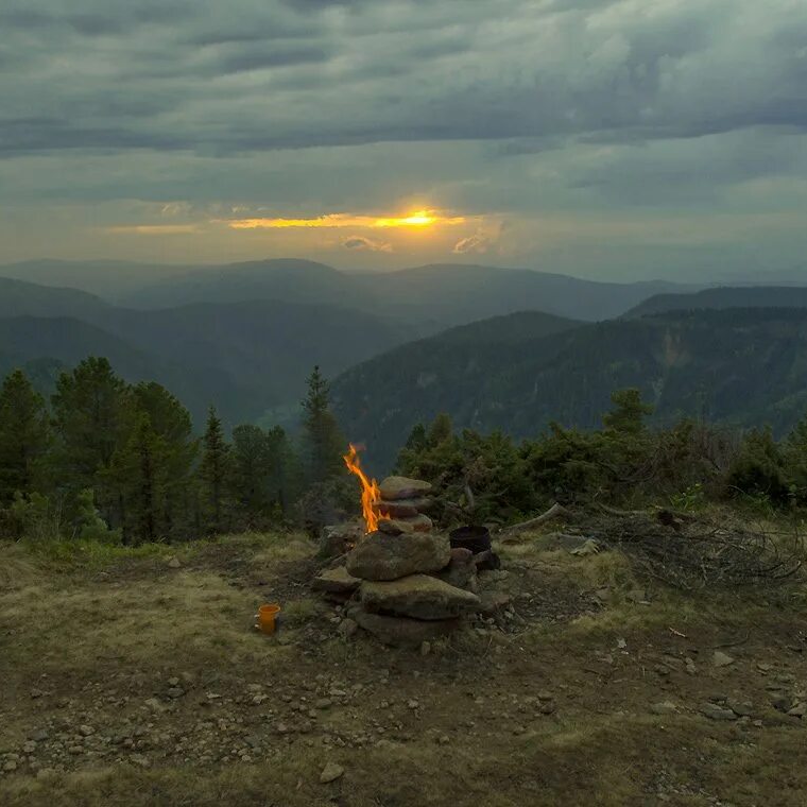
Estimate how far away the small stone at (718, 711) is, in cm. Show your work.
Endpoints: (698, 707), (738, 717)
Physical size ≈ 27.3 cm
Size in the image = √((738 - 698)² + (717 - 707)²) = 41 px
Focal length ≈ 730 px
Depth = focal length × physical size / size in the image = 730 × 27.3 / 41 = 486.1 cm
